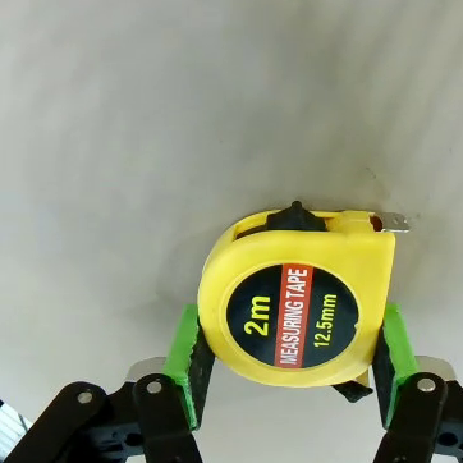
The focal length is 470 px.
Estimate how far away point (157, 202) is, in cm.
14.4
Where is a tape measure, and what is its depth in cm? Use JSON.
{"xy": [293, 289], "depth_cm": 12.0}
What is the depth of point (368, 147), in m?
0.13
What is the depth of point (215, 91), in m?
0.13
